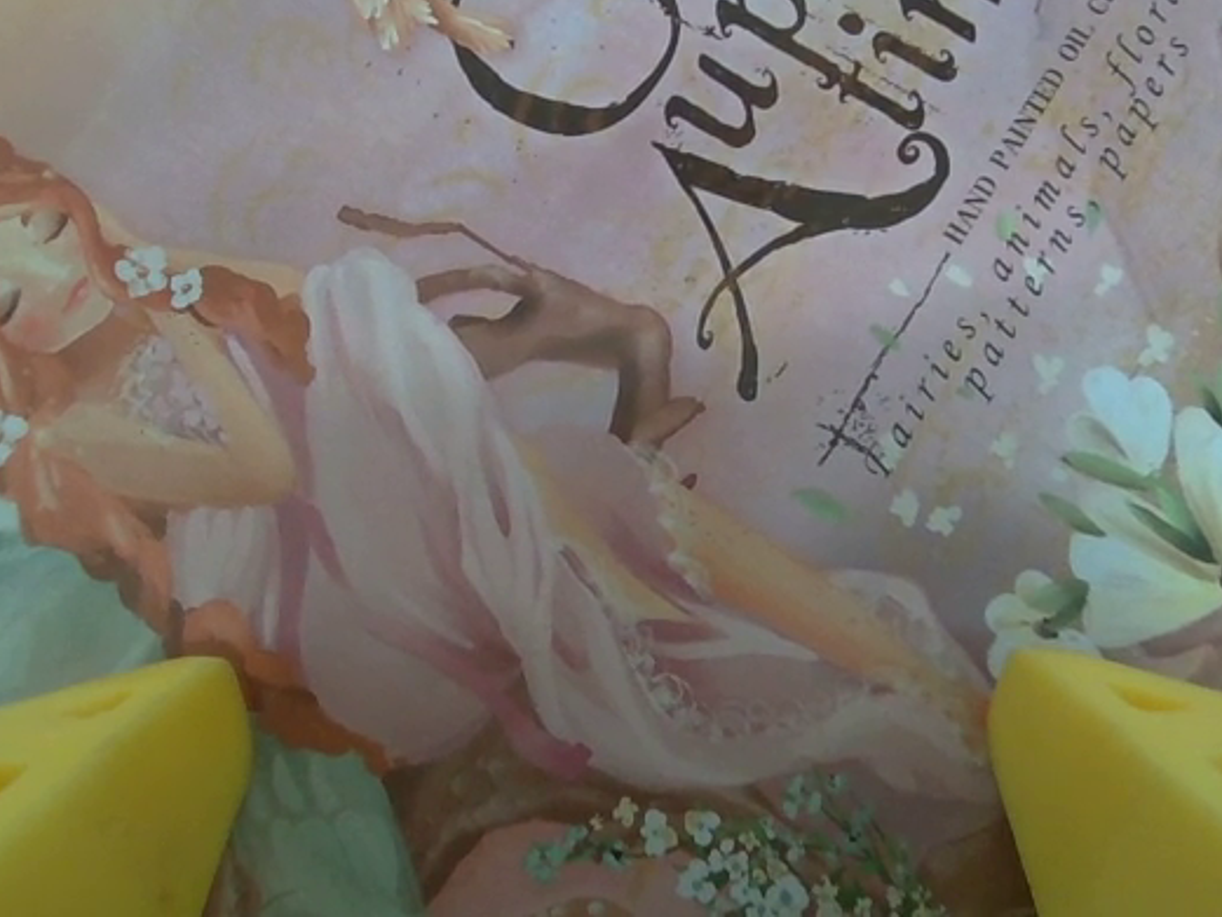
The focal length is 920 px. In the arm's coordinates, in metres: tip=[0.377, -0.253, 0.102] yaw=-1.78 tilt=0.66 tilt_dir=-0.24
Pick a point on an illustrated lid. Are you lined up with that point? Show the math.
Illustrated lid: pixel (648, 259)
Going straight down, the gripper lands at: (615, 701)
Offset right in the image ≈ 0.004 m
Offset up in the image ≈ 0.048 m
Image right, in the arm's axes = (cos(yaw), sin(yaw)) = (cos(-1.78), sin(-1.78)) = (-0.208, -0.978)
Image up, in the arm's axes = (-sin(yaw), cos(yaw)) = (0.978, -0.208)
Move = offset right × image right + offset up × image up = 0.004 × (-0.208, -0.978) + 0.048 × (0.978, -0.208) = (0.046, -0.014) m
Target = tip + move = (0.377, -0.253) + (0.046, -0.014) = (0.423, -0.267) m
Distance to move = √(0.046² + (-0.014)²) = 0.048 m
Lined up (within 0.02 m)? 0.048 ≥ 0.02, so no
